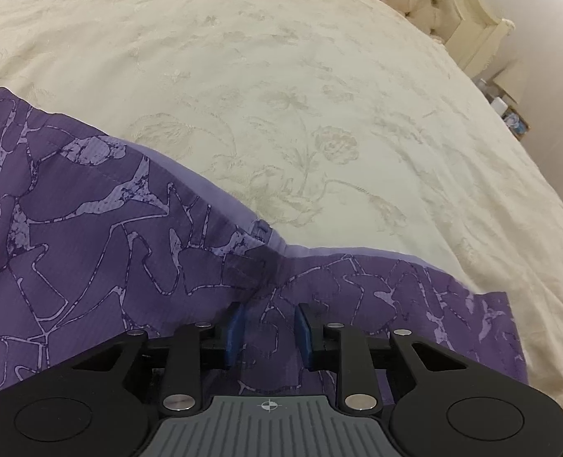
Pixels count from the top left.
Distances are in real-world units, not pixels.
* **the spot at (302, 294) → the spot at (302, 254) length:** 0.9 inches
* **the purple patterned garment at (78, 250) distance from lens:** 4.3 inches
